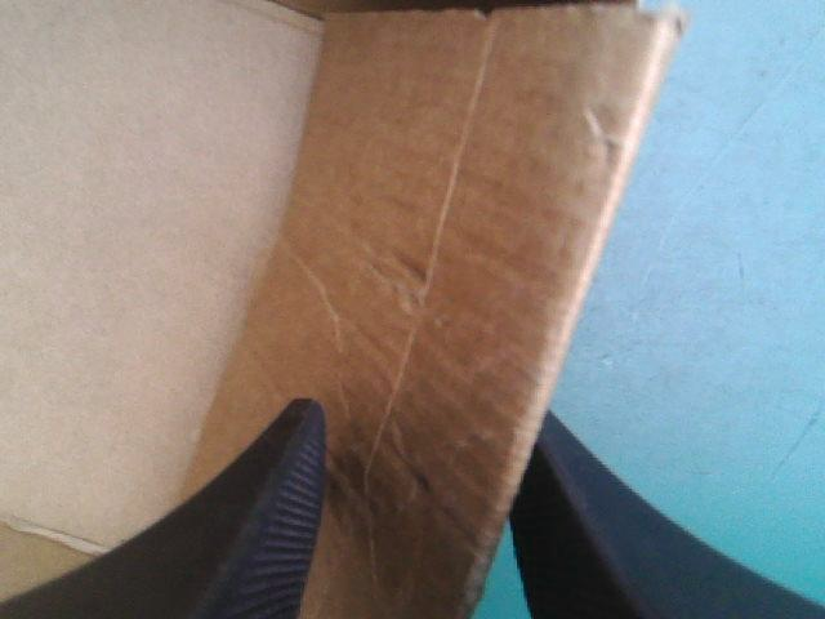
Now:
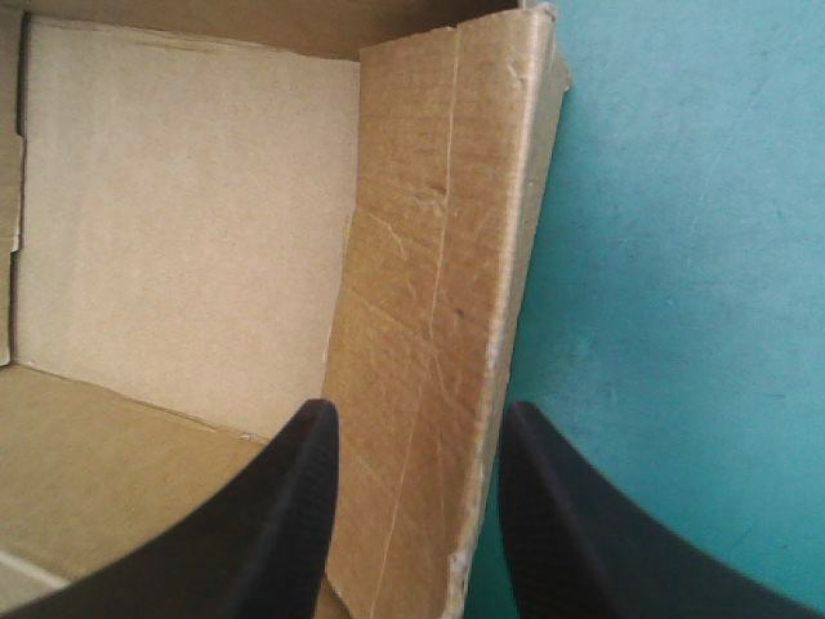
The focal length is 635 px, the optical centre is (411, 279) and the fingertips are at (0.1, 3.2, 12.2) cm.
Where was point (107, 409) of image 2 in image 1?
out of view
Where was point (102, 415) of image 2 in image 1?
out of view
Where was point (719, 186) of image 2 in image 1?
[684, 230]
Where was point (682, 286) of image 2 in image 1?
[622, 345]
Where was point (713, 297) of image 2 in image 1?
[654, 360]
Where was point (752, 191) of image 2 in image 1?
[717, 241]
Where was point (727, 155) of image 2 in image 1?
[699, 194]
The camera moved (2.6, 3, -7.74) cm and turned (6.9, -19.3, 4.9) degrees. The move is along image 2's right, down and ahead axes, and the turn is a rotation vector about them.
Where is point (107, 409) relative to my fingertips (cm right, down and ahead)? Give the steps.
Match in image 1: out of view, so can't triangulate
Depth by eye ≈ 29.8 cm
Right of the camera ≈ -14.1 cm
Down from the camera ≈ 6.0 cm
Offset = (right, down, depth) - fingertips = (-14.1, 6.0, 29.8) - (0.1, 3.2, 12.2) = (-14.2, 2.8, 17.6) cm
Between the fingers? no
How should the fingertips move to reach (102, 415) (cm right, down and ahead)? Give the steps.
Match in image 1: out of view, so can't triangulate
Depth by eye ≈ 29.3 cm
Right of the camera ≈ -14.1 cm
Down from the camera ≈ 6.2 cm
Offset = (right, down, depth) - fingertips = (-14.1, 6.2, 29.3) - (0.1, 3.2, 12.2) = (-14.2, 3.0, 17.1) cm
Between the fingers? no
